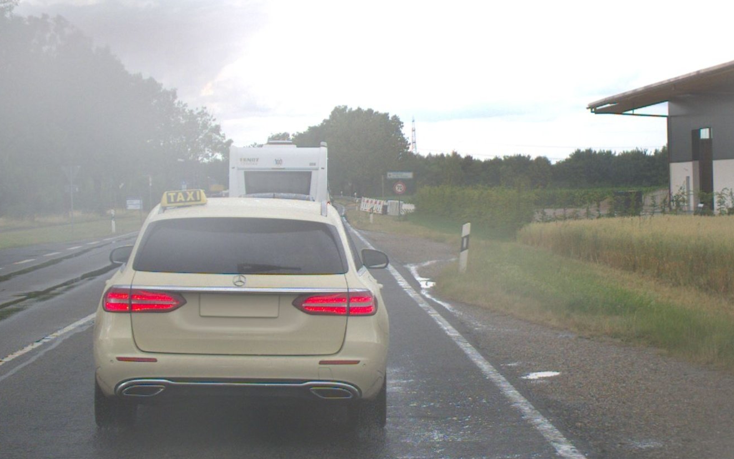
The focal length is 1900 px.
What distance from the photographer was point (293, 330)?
10894 mm

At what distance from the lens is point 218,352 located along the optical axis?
1087 centimetres

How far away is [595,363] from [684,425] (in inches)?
175

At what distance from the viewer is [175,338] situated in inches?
428

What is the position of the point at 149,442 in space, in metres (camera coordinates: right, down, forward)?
(-1.27, 1.23, 11.03)

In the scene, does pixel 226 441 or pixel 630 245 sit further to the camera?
pixel 630 245

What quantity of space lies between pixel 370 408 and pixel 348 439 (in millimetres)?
274

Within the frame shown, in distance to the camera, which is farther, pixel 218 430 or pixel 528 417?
pixel 528 417

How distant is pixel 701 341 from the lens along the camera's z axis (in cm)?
1955

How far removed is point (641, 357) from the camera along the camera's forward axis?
18.6m

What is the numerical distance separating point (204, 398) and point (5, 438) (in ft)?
4.23

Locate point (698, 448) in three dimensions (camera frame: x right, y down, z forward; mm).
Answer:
(2113, 1388, 12210)

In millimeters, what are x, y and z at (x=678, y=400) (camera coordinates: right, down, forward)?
(2408, 1317, 14836)

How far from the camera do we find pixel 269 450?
10.9m

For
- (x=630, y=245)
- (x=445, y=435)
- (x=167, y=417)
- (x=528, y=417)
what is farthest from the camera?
(x=630, y=245)

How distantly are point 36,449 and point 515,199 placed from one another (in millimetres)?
63638

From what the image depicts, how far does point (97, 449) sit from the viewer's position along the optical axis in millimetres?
10733

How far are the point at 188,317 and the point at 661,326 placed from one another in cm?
1074

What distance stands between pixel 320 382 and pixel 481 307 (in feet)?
47.0

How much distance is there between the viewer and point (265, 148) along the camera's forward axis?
43557 mm

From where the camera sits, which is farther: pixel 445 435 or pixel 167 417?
pixel 445 435

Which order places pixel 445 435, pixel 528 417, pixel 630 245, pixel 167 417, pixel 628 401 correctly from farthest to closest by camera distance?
pixel 630 245
pixel 628 401
pixel 528 417
pixel 445 435
pixel 167 417

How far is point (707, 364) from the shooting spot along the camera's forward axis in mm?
17855
